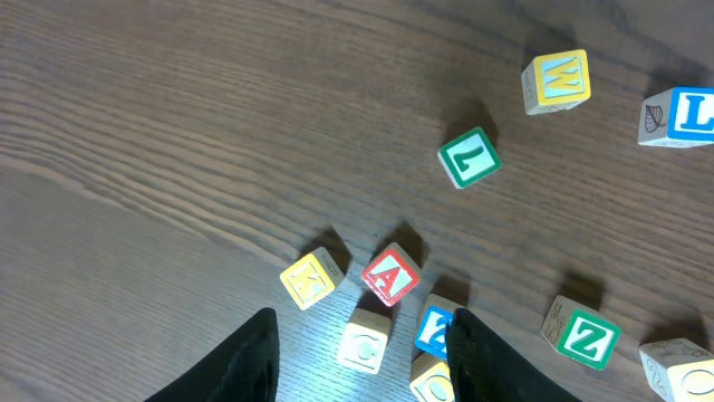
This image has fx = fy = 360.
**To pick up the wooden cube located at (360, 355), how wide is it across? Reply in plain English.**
For the wooden cube located at (360, 355), the width is 2.9 cm.

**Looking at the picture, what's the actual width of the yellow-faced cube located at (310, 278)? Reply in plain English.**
Edge to edge, the yellow-faced cube located at (310, 278) spans 4.0 cm.

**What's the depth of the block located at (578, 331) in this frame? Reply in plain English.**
The depth of the block located at (578, 331) is 22.1 cm.

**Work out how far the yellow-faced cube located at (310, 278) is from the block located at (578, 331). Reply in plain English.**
Taking depth into account, the yellow-faced cube located at (310, 278) and the block located at (578, 331) are 17.2 cm apart.

